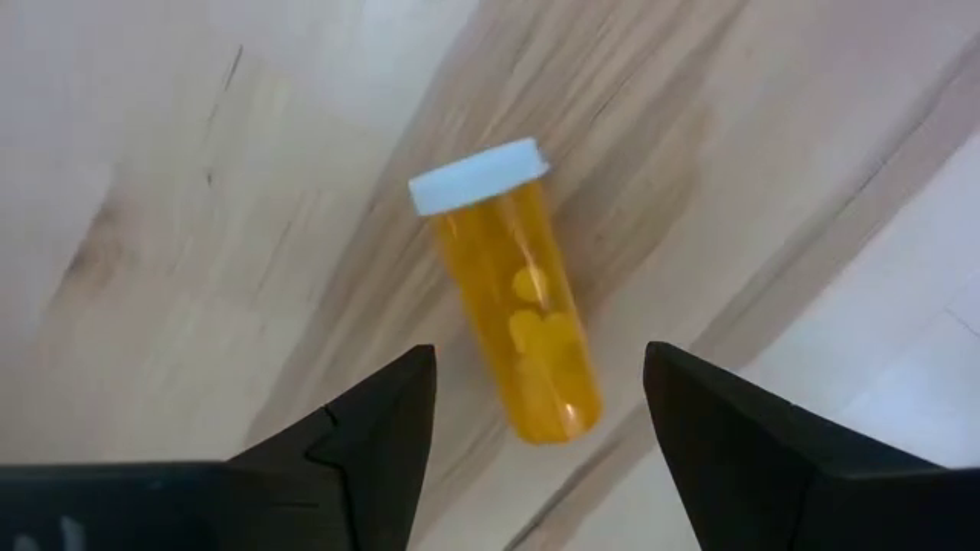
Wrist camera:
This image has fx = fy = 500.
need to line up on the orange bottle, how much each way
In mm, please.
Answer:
Adjust 6 mm to the left and 14 mm up.
